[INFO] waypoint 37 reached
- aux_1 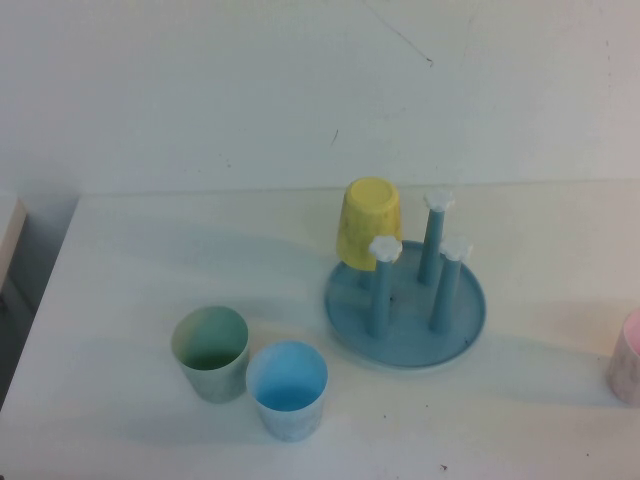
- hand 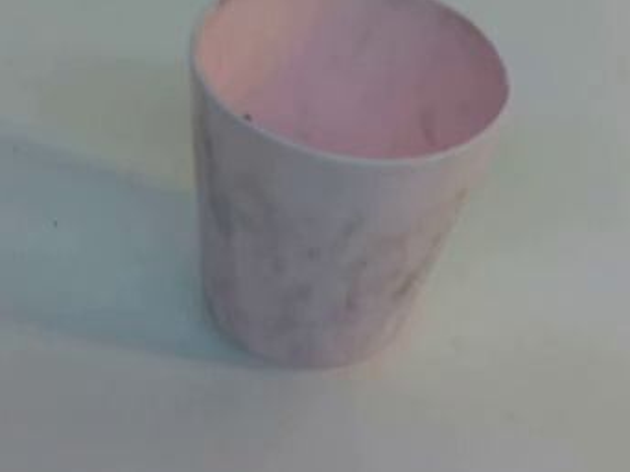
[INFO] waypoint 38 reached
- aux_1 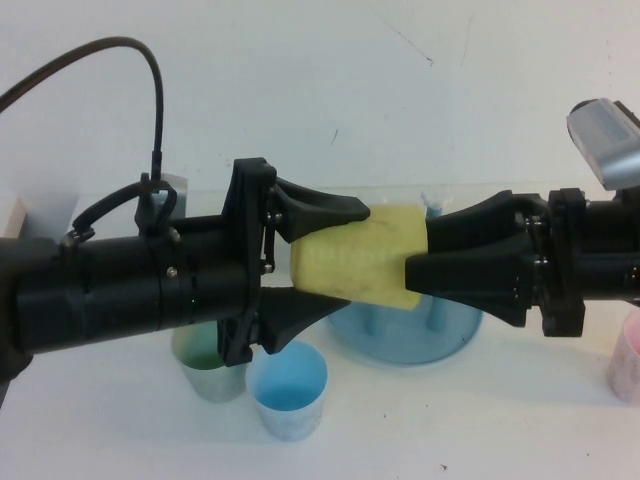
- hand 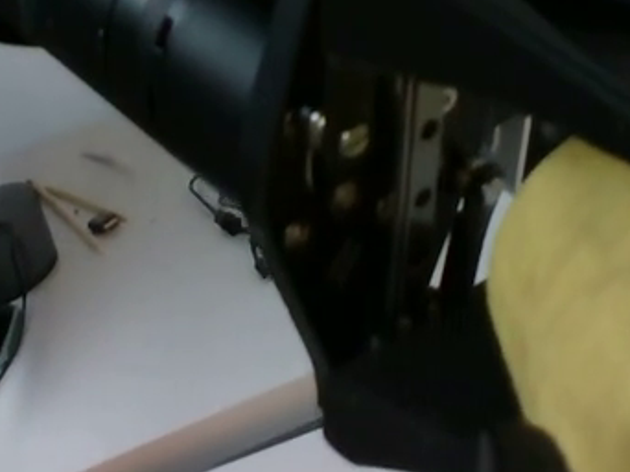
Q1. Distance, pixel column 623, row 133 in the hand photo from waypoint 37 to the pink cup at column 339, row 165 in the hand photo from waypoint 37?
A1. approx 7.9 in

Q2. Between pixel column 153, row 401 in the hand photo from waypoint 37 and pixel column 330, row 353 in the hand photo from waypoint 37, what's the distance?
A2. Roughly 1.9 in.

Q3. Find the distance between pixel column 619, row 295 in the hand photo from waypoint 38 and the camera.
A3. The depth is 5.5 in.

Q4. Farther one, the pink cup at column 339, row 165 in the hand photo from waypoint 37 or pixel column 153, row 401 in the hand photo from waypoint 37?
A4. It would be pixel column 153, row 401 in the hand photo from waypoint 37.

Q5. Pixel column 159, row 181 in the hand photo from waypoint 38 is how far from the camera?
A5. The camera is 38.7 in from pixel column 159, row 181 in the hand photo from waypoint 38.

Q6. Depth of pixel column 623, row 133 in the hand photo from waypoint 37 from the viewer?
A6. Close to 16.2 in.

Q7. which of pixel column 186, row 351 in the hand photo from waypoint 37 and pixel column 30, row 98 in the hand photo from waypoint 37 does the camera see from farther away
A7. Pixel column 30, row 98 in the hand photo from waypoint 37 is further.

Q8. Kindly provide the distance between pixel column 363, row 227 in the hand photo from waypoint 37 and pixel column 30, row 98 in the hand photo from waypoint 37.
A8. It's about 6.5 in.

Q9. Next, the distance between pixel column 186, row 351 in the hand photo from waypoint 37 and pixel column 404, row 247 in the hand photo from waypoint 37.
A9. About 2.8 in apart.

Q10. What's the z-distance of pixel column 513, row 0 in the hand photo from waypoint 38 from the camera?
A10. About 6.3 in.

